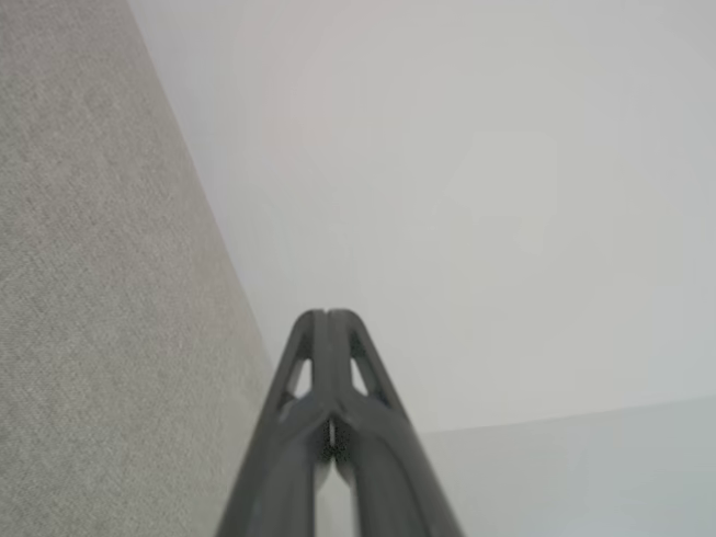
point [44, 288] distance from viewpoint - 21.3 cm.
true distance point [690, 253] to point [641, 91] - 20.2 cm.
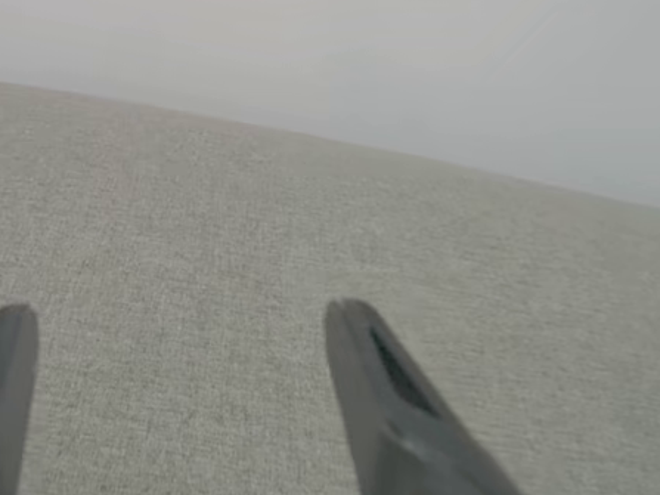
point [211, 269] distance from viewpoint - 30.8 cm.
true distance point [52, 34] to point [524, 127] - 39.0 cm.
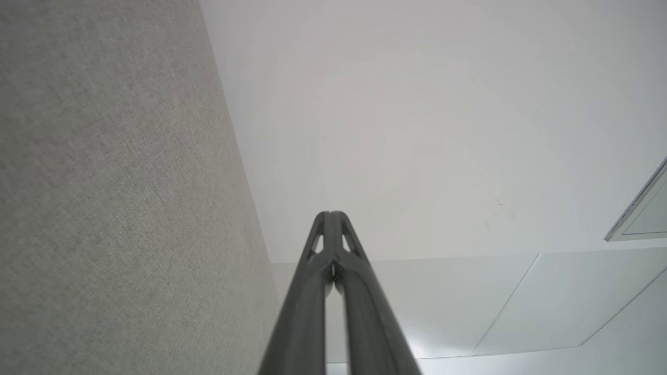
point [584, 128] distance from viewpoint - 51.4 cm.
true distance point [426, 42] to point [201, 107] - 38.9 cm.
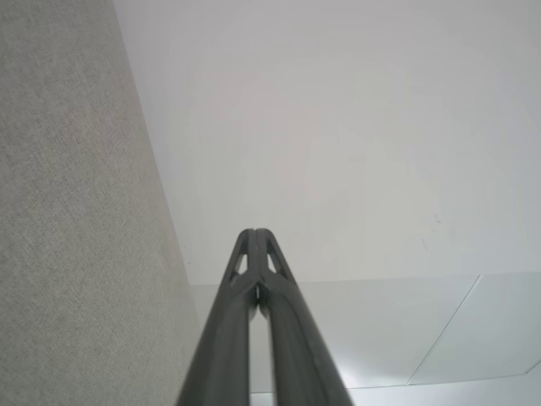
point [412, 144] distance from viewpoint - 54.2 cm.
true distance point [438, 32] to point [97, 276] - 56.8 cm.
